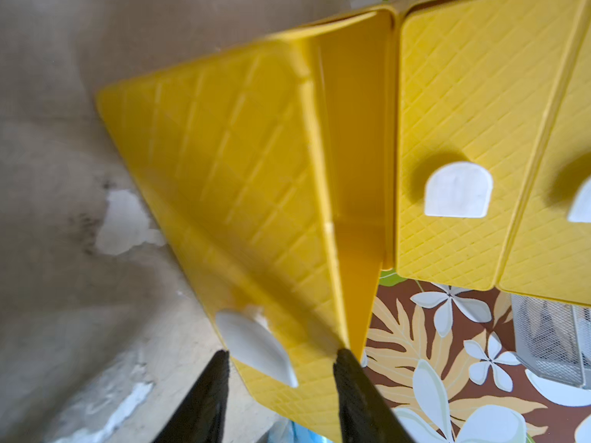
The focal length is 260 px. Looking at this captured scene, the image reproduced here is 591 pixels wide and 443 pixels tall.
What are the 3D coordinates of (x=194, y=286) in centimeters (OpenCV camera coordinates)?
(-3.9, 2.4, 9.9)

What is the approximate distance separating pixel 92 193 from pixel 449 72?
17.0cm

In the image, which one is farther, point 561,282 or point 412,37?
point 561,282

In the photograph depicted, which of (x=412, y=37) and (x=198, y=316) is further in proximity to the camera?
(x=412, y=37)

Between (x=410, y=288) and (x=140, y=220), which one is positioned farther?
(x=410, y=288)

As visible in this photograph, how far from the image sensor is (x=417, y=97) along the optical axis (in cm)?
15.3

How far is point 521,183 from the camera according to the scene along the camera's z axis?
0.531 ft

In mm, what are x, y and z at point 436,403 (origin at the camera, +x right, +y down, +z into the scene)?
(292, 356, 553)

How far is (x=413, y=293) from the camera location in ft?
1.997

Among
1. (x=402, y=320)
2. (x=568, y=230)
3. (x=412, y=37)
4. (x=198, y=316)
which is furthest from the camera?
(x=402, y=320)

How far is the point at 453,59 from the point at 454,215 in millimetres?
90

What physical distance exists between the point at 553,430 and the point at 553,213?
1.832ft

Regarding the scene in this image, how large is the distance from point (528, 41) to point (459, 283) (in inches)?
6.42

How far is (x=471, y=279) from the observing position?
216 mm

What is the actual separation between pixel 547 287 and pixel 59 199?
28.6 cm

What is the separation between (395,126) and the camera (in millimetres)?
170

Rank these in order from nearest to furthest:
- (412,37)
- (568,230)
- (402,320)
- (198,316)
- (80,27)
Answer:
(80,27) < (198,316) < (412,37) < (568,230) < (402,320)

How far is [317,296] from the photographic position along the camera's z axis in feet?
0.253

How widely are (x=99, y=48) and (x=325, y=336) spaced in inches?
3.92

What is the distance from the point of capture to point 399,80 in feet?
0.497

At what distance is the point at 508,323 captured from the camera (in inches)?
21.04

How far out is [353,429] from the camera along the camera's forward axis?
0.080 metres

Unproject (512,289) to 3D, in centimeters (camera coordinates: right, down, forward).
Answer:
(17.1, 5.0, 21.2)
